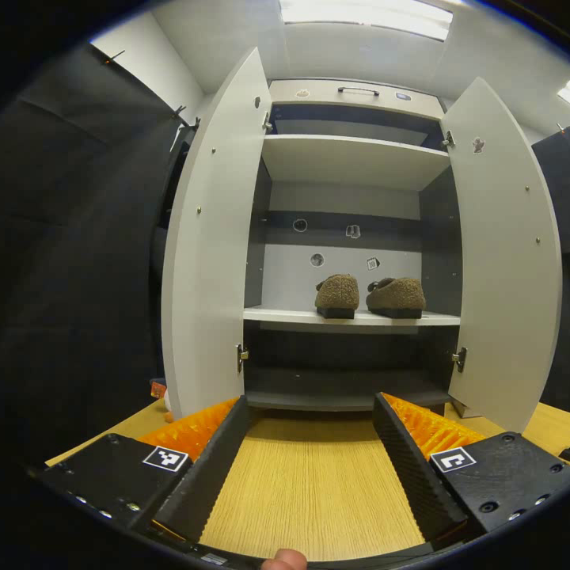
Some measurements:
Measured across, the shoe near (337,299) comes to 77 mm.
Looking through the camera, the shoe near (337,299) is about 437 mm away.
